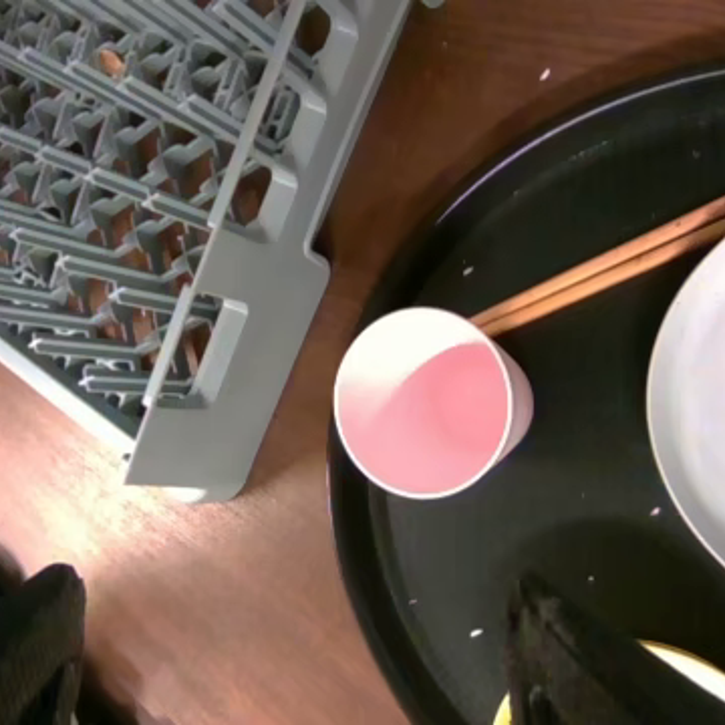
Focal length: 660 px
[request] If the camera turned away from the round black tray seen at <568, 514> by mistake, from which edge of the view would the round black tray seen at <568, 514> leave, right or left?
[reply] right
[request] If the image were cropped to keep only x >= width / 2, would the part of the round black tray seen at <568, 514> be cut out?
[reply] no
